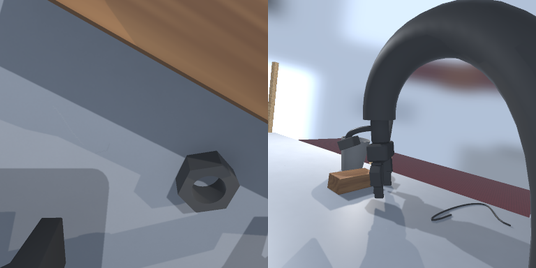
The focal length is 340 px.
[INFO] the block located at (x=232, y=42) distance from lens (mm): 66
[INFO] 3D dist the block located at (x=232, y=42) to the nut located at (x=209, y=193) (mm): 74
[INFO] depth at the nut located at (x=209, y=193) (mm): 127
[INFO] depth order pixel (x=191, y=242) vs pixel (x=248, y=154) - farther: pixel (x=191, y=242)
[INFO] closer: pixel (x=13, y=166) or pixel (x=12, y=41): pixel (x=12, y=41)
[INFO] range to pixel (x=68, y=146) (mm): 124
[INFO] pixel (x=142, y=185) z distance from camera (mm): 131
[INFO] pixel (x=10, y=218) camera depth (mm): 141
